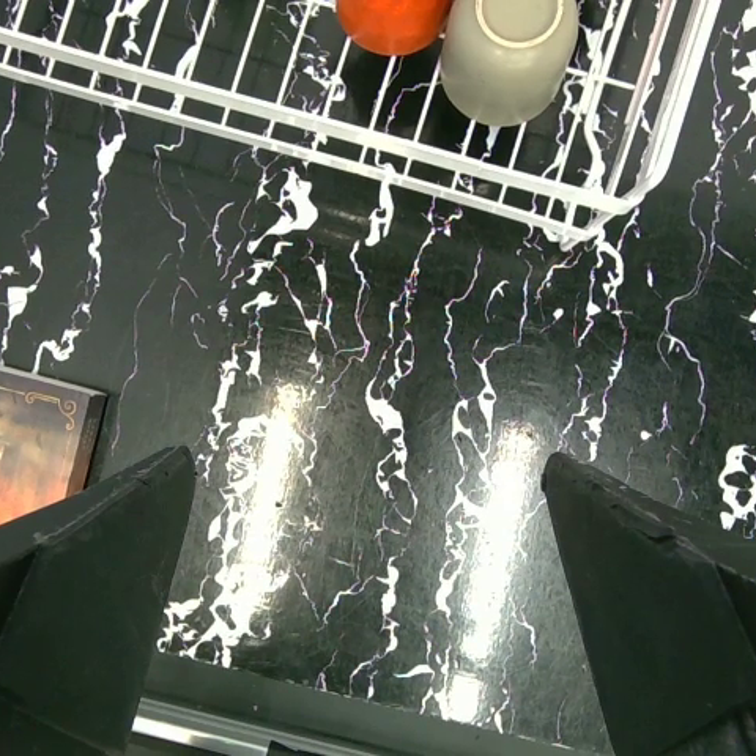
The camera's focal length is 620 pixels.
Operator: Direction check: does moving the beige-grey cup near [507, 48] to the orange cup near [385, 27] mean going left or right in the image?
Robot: left
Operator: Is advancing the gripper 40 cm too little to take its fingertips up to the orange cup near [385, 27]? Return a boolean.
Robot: false
